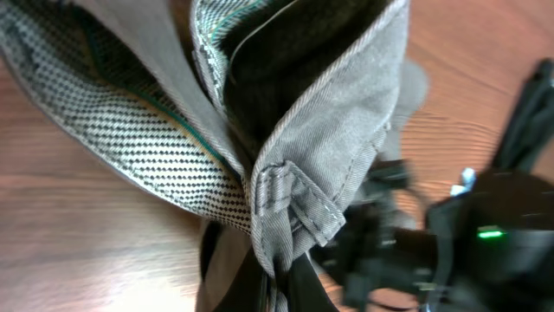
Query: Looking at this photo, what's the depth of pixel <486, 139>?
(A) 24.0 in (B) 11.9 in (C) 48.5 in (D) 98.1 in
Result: A
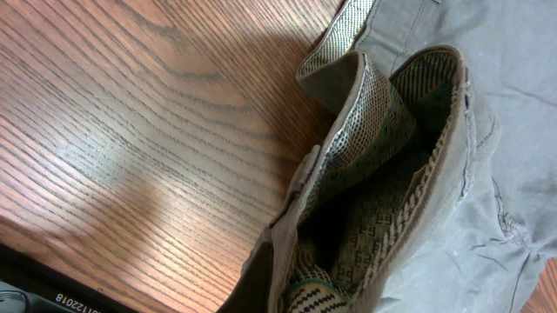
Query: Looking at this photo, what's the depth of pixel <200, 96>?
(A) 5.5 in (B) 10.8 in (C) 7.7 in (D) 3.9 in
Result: C
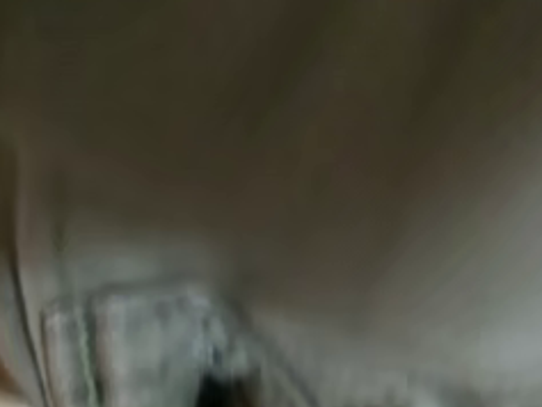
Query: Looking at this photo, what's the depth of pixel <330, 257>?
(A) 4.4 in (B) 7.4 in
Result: A
